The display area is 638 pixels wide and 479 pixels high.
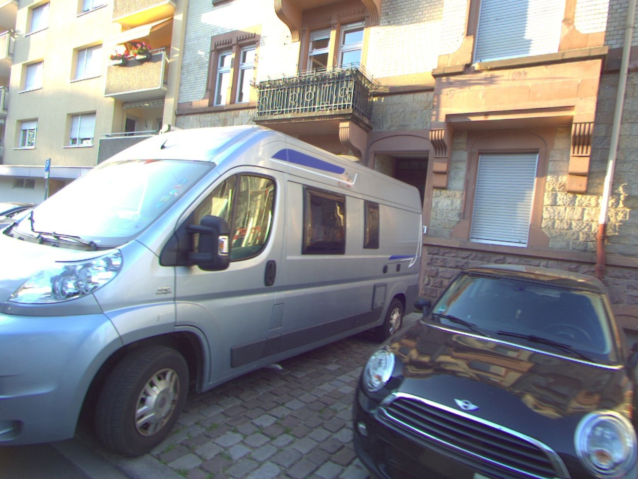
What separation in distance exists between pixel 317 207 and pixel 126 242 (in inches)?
104

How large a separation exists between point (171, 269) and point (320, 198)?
1.79 meters

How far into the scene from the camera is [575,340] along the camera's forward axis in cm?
281

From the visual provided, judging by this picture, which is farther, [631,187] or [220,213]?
[631,187]

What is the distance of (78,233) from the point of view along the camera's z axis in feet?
9.66

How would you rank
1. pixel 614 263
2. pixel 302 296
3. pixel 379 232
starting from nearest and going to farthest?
pixel 302 296 < pixel 379 232 < pixel 614 263

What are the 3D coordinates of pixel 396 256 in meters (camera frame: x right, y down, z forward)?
(1.12, 0.23, 5.64)

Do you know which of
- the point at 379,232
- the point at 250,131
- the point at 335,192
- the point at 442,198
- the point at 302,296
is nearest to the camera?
the point at 250,131

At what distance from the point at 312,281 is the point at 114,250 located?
1.89m

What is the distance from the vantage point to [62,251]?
2699 millimetres

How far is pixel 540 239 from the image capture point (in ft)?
24.1

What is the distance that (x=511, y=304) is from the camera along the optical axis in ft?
12.9

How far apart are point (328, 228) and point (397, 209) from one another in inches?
58.7

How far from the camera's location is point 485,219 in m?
8.12

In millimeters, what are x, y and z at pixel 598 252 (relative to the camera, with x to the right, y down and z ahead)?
(4949, 215, 6730)

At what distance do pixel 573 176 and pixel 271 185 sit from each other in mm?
6233

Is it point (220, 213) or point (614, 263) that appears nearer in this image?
point (220, 213)

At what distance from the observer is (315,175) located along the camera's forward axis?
3951mm

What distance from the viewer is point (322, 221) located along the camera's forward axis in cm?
479

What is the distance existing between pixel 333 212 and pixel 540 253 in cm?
474

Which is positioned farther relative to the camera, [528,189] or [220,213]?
[528,189]

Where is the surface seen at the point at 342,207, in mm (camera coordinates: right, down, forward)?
(270, -352, 4492)

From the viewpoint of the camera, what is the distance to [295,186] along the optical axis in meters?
3.73
